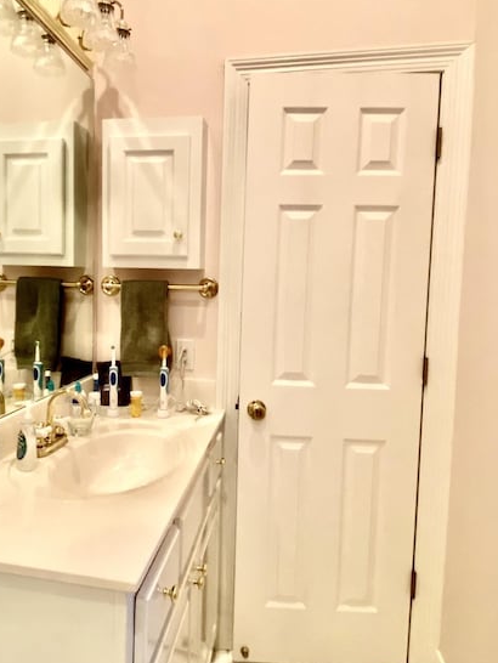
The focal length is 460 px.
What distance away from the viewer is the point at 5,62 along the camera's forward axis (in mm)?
1178

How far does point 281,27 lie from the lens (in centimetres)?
159

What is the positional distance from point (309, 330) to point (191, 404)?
489mm

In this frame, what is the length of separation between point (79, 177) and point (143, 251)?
353mm

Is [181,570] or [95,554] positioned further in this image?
[181,570]

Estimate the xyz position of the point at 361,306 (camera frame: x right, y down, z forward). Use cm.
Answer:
(37, -9, 162)

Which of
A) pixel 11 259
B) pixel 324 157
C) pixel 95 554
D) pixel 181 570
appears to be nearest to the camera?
pixel 95 554

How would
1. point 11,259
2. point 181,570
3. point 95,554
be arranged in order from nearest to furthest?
point 95,554 → point 181,570 → point 11,259

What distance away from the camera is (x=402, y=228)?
62.6 inches

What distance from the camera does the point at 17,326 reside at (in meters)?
1.32

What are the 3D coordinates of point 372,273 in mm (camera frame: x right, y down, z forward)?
(404, -197, 1604)

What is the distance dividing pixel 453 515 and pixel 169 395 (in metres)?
1.03

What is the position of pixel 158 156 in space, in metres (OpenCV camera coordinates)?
(-0.32, -0.62, 1.59)

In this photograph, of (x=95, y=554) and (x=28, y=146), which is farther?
(x=28, y=146)

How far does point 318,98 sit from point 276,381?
96cm

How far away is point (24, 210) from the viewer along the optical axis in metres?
1.32

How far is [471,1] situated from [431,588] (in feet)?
6.43

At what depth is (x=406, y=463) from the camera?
1679 mm

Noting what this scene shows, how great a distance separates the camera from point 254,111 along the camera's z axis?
1545 millimetres

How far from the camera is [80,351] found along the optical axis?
1668 mm

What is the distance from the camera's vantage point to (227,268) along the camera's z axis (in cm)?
165

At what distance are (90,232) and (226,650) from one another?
64.8 inches
